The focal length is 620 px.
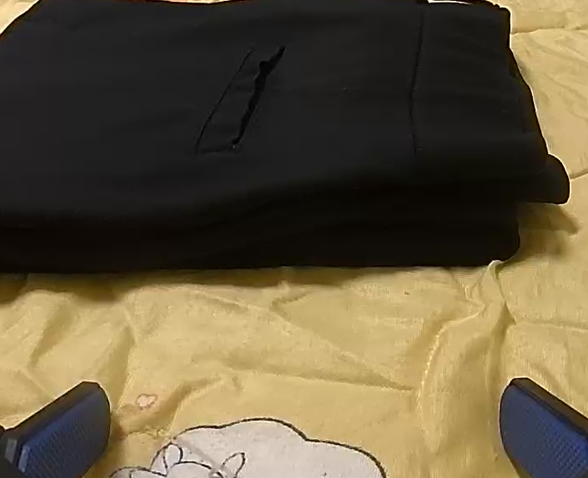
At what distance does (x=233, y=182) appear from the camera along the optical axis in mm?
181

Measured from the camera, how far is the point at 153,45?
277 millimetres

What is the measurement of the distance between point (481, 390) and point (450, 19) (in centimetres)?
17.5

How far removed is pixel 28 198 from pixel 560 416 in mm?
163

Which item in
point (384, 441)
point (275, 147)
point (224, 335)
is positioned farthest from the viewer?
point (275, 147)

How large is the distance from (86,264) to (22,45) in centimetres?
17.9

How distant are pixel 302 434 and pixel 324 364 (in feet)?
0.070

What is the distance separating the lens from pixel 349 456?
0.135 meters

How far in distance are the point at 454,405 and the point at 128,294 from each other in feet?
0.324

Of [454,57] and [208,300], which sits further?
[454,57]

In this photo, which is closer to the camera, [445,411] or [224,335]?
[445,411]

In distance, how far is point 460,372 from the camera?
5.90 inches

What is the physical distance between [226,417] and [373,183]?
0.253 feet

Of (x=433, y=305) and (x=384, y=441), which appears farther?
(x=433, y=305)

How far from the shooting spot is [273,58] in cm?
24.8

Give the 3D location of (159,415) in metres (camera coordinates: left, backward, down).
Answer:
(0.034, -0.148, 0.044)

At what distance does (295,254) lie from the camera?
183mm

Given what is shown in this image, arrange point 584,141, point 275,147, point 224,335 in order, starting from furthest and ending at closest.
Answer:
point 584,141, point 275,147, point 224,335

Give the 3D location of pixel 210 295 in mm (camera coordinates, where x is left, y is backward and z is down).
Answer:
(24, -178, 16)

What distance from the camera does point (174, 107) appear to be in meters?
0.228

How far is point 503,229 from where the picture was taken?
0.180m

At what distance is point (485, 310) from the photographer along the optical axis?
6.51 inches

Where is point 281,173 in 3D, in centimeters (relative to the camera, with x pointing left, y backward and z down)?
(0.4, -18.0, -1.9)
